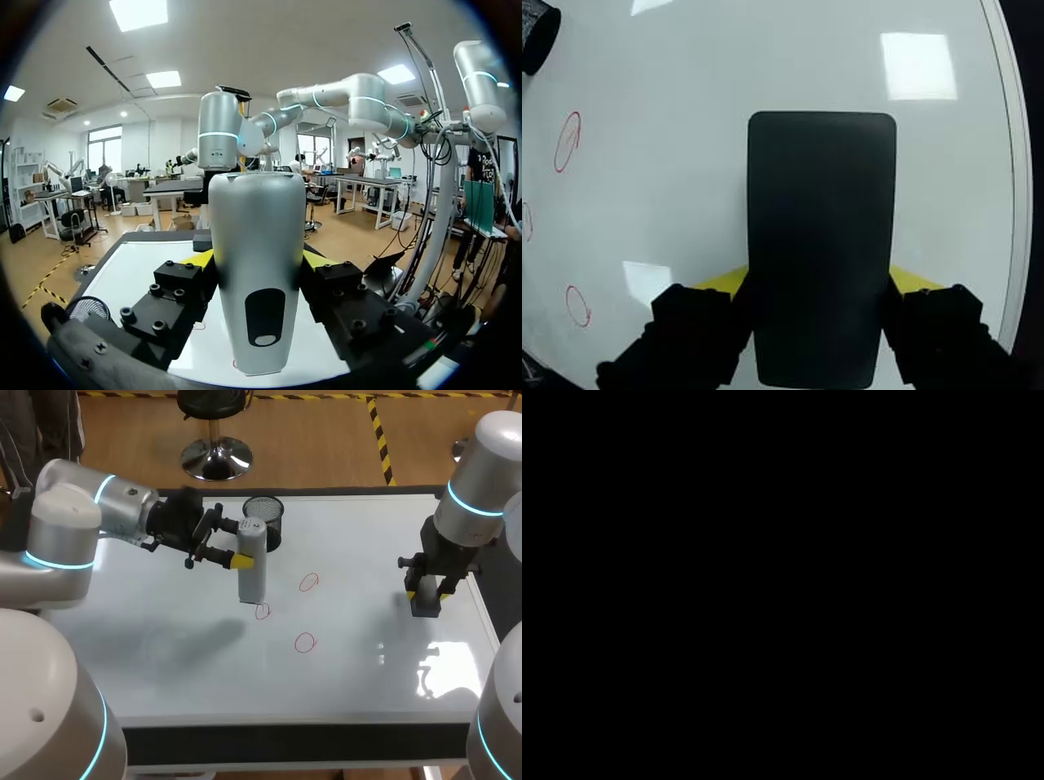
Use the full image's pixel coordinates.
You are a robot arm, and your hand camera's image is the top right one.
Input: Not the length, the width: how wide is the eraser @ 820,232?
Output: ~47 mm.
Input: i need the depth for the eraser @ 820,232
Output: ~88 mm.
